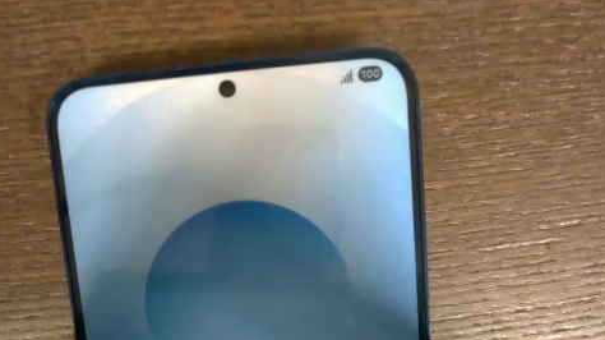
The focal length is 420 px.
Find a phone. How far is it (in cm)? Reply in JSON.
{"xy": [238, 166], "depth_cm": 7.9}
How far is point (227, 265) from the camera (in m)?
0.082
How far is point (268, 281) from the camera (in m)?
0.082
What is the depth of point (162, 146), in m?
0.078
